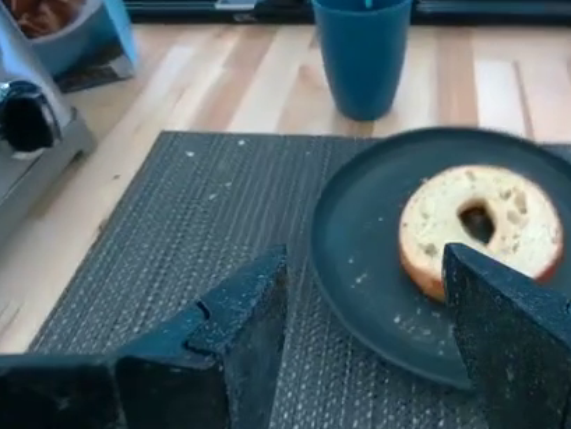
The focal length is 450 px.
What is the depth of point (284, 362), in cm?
25.4
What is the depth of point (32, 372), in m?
0.035
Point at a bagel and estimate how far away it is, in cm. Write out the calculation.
Position in the image: (471, 187)
Edges: (400, 243), (556, 212)
Size in pixels = √((556 − 400)² + (243 − 212)²) = 159 px
True size ≈ 9.9 cm
Distance = focal length × true size / size in pixels = 450 × 9.9 / 159 = 28.0 cm
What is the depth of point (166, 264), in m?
0.307
